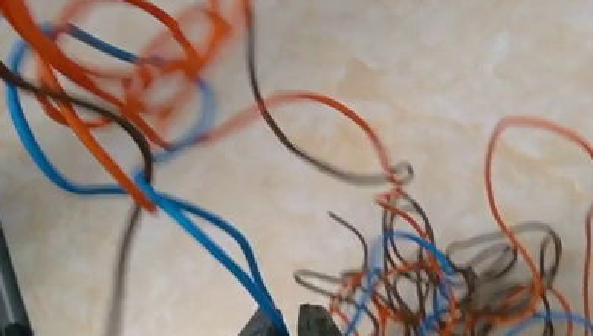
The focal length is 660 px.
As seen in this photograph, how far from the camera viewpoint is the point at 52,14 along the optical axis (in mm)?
570

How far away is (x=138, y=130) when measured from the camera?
0.444 metres

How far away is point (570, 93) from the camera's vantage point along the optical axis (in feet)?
1.080

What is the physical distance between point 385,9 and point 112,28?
225mm

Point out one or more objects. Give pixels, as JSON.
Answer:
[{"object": "blue cable", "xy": [214, 249]}]

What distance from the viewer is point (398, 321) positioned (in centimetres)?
29.7

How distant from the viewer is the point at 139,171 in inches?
16.59

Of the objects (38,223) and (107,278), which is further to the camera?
(38,223)

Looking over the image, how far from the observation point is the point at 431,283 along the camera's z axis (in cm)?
30.1

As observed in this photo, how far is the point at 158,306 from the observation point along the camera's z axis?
35.9 cm

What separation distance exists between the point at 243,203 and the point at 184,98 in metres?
0.106

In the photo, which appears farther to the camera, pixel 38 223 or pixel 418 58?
pixel 38 223

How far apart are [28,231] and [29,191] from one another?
0.034 meters

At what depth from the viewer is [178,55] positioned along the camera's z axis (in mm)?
472

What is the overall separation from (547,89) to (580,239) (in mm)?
86

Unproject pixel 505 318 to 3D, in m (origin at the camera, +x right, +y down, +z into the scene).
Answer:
(0.090, 0.065, 0.279)

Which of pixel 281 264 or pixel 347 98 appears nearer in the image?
pixel 281 264

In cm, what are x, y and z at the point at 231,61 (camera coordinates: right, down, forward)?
(-4.3, -6.9, 44.5)
